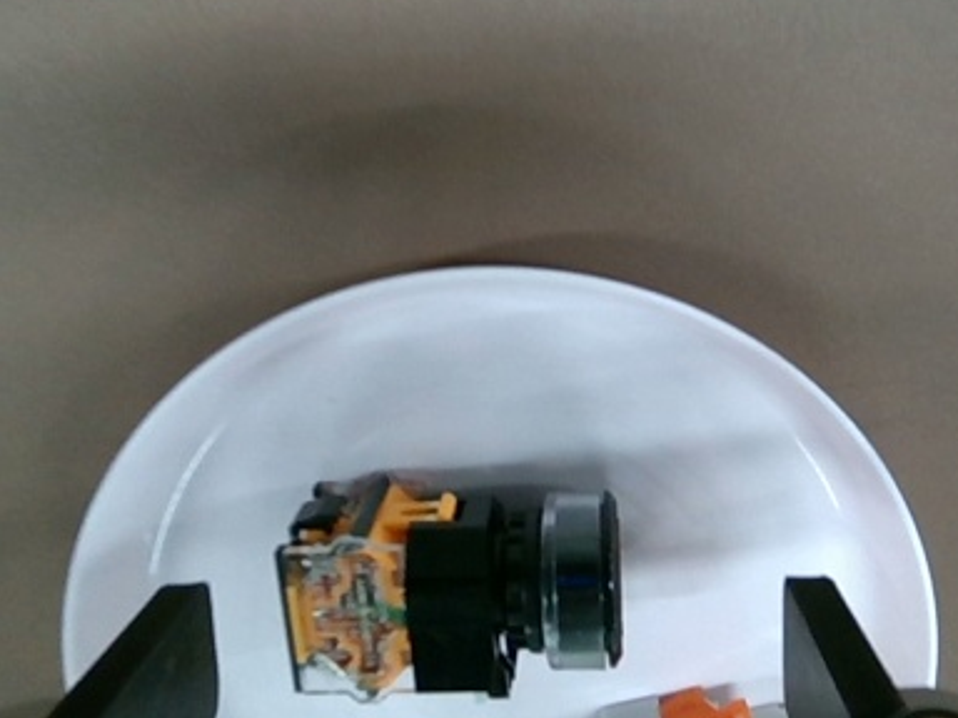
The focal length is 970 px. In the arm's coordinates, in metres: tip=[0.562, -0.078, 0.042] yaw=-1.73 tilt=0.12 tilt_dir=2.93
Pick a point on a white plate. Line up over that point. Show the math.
White plate: pixel (497, 372)
Spot straight below the gripper: (511, 465)
Gap right in the image ≈ -0.002 m
Gap up in the image ≈ 0.023 m
Image right, in the arm's axes = (cos(yaw), sin(yaw)) = (cos(-1.73), sin(-1.73)) = (-0.159, -0.987)
Image up, in the arm's axes = (-sin(yaw), cos(yaw)) = (0.987, -0.159)
Move = gap right × image right + gap up × image up = -0.002 × (-0.159, -0.987) + 0.023 × (0.987, -0.159) = (0.023, -0.002) m
New position = tip + move = (0.562, -0.078) + (0.023, -0.002) = (0.585, -0.080) m
Length of the move = √(0.023² + (-0.002)²) = 0.023 m
Already lined up (within 0.02 m)? 0.023 ≥ 0.02, so no
